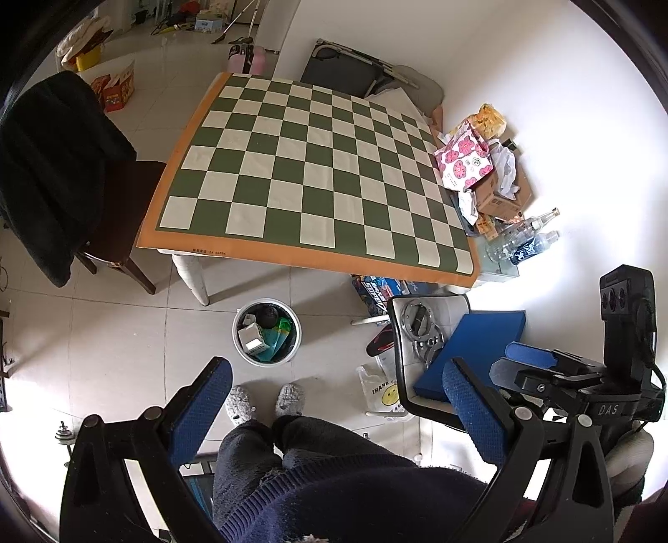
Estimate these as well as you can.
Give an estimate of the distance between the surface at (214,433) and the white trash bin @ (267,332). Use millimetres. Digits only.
549

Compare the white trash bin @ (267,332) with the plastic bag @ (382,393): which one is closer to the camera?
white trash bin

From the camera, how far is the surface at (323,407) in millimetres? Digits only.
1120

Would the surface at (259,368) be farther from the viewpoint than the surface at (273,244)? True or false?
true

